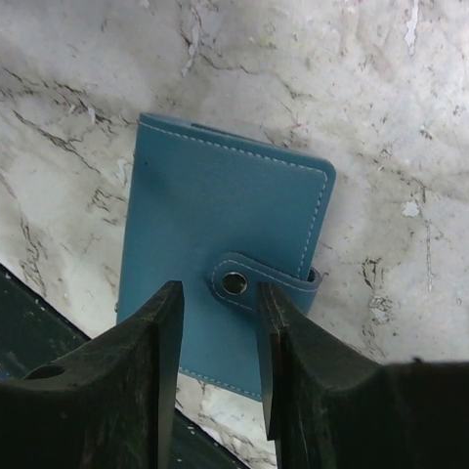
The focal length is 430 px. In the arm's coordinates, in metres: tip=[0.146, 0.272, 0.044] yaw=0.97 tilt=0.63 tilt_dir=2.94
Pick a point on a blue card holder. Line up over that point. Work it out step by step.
Blue card holder: at (229, 192)
Spot straight below the gripper: (229, 277)
Offset right in the picture ≈ 0.000 m
Offset up in the picture ≈ 0.032 m
Picture right, in the arm's axes = (cos(yaw), sin(yaw)) = (cos(0.97), sin(0.97)) = (0.565, 0.825)
Picture up, in the arm's axes = (-sin(yaw), cos(yaw)) = (-0.825, 0.565)
Move = offset right × picture right + offset up × picture up = 0.000 × (0.565, 0.825) + 0.032 × (-0.825, 0.565) = (-0.026, 0.018) m
Goal = tip + move = (0.146, 0.272) + (-0.026, 0.018) = (0.120, 0.290) m
Length of the move = √((-0.026)² + 0.018²) = 0.032 m
Lined up before moving (within 0.02 m)? 0.032 ≥ 0.02, so no
